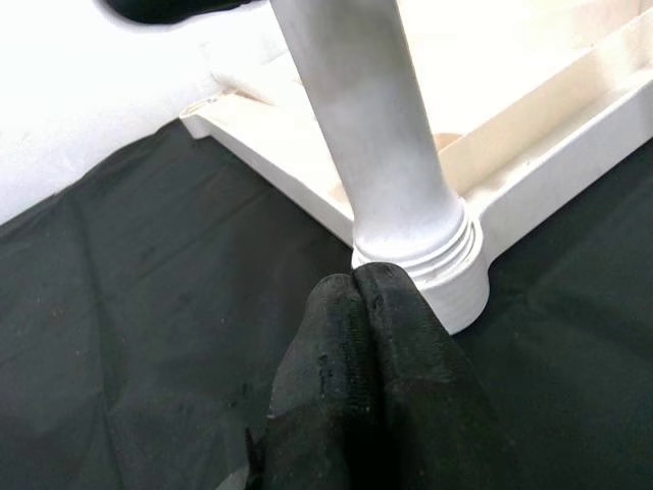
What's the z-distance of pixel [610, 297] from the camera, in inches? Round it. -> Around 7 inches.
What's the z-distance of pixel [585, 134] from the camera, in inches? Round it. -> Around 8 inches.
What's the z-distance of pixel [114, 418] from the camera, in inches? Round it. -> Around 9 inches.
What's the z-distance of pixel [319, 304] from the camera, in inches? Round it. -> Around 3 inches.
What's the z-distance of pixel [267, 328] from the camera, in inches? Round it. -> Around 9 inches.
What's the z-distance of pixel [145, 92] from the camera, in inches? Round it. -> Around 25 inches.
